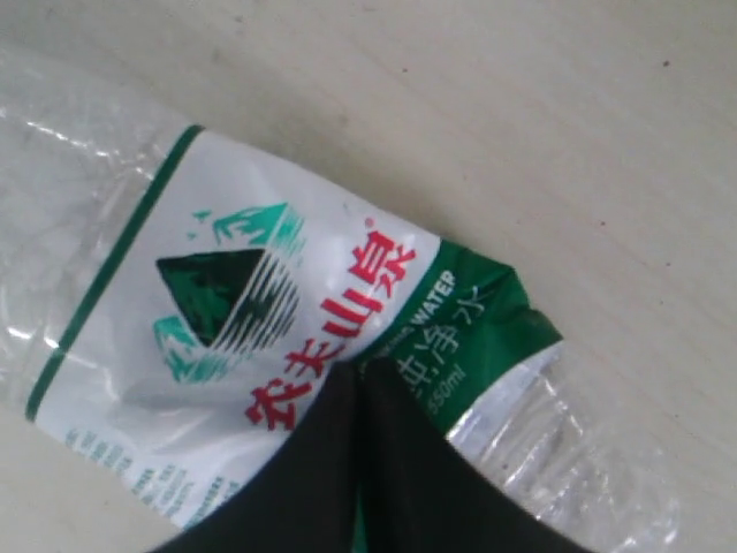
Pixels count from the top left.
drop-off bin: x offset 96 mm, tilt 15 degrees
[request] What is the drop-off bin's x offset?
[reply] The drop-off bin's x offset is 96 mm.
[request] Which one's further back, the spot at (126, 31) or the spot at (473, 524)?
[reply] The spot at (126, 31).
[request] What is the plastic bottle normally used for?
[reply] Holding drinking water
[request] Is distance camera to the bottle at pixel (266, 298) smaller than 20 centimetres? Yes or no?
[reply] Yes.
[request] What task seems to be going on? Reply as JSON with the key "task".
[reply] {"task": "picking up a crushed plastic bottle"}
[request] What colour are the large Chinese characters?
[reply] The large Chinese characters are red.
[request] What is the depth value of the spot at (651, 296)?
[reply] 11.2 centimetres.
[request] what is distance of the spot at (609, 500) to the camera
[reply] 11.9 centimetres.
